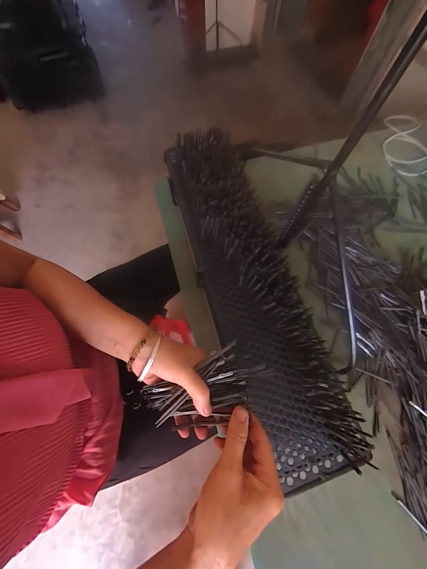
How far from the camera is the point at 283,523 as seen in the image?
0.968 ft

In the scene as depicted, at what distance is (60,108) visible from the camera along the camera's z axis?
1709mm

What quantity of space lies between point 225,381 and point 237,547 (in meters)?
0.128

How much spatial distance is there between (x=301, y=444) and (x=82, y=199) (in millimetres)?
1663

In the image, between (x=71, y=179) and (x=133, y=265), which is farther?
(x=71, y=179)

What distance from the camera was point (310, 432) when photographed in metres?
0.270

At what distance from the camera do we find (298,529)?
293 millimetres

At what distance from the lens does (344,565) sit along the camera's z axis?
11.16 inches

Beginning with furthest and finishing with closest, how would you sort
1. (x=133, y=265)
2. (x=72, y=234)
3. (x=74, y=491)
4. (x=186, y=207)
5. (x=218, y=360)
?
(x=72, y=234) → (x=133, y=265) → (x=186, y=207) → (x=74, y=491) → (x=218, y=360)

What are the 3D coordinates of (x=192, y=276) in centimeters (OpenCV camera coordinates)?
(-4.3, -1.6, 43.3)

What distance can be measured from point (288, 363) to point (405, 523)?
0.286 metres

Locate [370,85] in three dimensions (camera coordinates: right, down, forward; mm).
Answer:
(797, -1010, 1067)

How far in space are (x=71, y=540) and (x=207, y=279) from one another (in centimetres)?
111.7

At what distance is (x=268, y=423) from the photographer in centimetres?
26.8

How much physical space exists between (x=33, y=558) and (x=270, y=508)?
119.7 centimetres

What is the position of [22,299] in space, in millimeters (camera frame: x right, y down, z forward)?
(-218, 17, 240)

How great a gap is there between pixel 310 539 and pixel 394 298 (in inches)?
16.21

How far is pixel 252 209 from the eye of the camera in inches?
13.90

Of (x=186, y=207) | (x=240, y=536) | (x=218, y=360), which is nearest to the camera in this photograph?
(x=240, y=536)

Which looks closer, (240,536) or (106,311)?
(240,536)

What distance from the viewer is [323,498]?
1.034 ft

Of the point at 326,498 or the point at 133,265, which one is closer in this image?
the point at 326,498

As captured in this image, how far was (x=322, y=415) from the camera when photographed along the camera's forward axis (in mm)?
278
